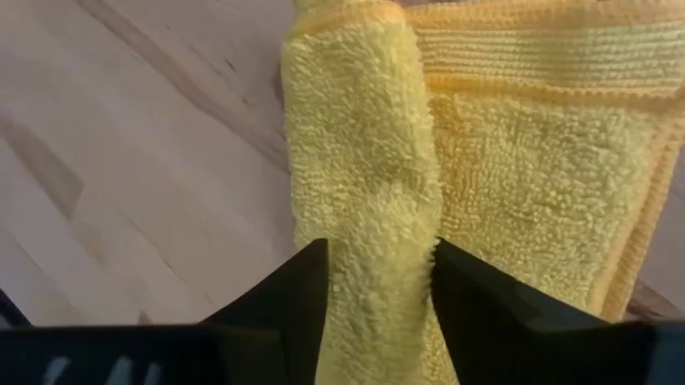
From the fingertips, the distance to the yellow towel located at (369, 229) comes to 1.3 centimeters.
